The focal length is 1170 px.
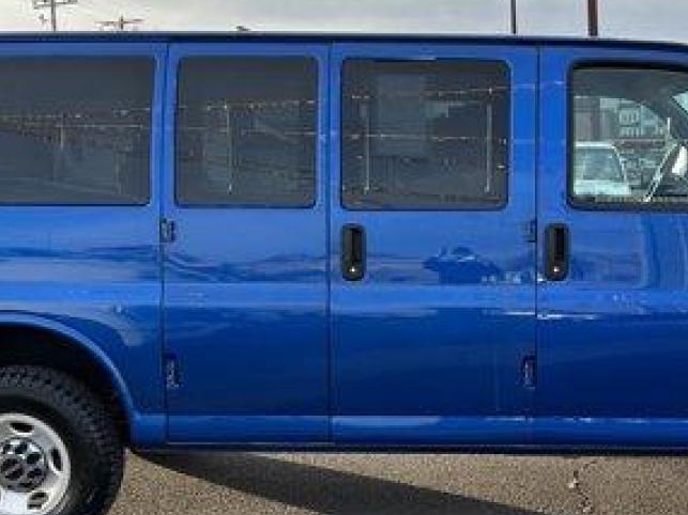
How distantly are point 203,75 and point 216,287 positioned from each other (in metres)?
0.88

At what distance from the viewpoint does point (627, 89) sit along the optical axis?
4.75m

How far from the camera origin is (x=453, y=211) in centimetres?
469

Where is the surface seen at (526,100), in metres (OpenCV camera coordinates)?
(0.74, -0.63, 4.73)

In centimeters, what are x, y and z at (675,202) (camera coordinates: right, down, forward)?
(133, -22, 463)

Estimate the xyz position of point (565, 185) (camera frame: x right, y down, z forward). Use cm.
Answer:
(89, -29, 466)

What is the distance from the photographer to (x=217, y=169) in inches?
190

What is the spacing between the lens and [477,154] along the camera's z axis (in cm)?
473

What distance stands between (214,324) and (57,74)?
122 centimetres

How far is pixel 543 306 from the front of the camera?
465 cm

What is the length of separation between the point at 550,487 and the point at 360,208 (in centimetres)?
195

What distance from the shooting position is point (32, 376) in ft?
16.1

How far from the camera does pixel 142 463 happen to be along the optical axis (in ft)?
21.2

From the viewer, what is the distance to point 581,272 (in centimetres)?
464

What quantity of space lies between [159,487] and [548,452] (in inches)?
84.8

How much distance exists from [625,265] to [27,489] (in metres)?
2.64

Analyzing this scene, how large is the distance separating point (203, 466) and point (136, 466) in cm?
38

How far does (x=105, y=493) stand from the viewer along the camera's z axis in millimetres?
4886
